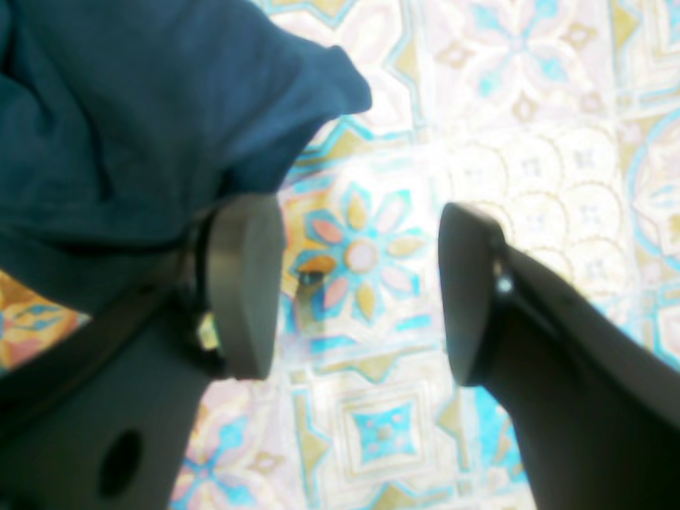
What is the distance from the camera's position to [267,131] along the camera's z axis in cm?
18.9

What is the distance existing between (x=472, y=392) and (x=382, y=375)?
47 millimetres

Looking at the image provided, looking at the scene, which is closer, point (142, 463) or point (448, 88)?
point (142, 463)

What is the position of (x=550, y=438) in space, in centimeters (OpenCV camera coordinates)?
(3.6, 3.1, 7.2)

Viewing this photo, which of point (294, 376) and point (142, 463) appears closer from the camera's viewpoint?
point (142, 463)

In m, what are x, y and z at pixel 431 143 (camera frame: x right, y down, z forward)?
(0.046, -0.055, 0.212)

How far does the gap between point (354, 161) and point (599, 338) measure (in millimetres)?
160

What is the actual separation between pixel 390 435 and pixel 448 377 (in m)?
0.041

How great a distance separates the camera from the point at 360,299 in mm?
213

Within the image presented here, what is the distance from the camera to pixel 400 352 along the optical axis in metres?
0.214

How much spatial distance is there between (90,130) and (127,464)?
0.172 metres

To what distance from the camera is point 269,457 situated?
0.700 ft

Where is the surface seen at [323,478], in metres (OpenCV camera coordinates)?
(-0.008, 0.112, 0.215)

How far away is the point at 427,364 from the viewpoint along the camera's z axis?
0.215 metres

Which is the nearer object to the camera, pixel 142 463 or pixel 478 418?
pixel 142 463

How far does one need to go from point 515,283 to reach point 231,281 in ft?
0.178

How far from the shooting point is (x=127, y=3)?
7.40 inches

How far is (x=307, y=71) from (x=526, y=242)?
0.133 metres

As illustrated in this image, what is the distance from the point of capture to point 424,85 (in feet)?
0.691

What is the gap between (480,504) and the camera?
0.218m

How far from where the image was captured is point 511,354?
0.269 feet
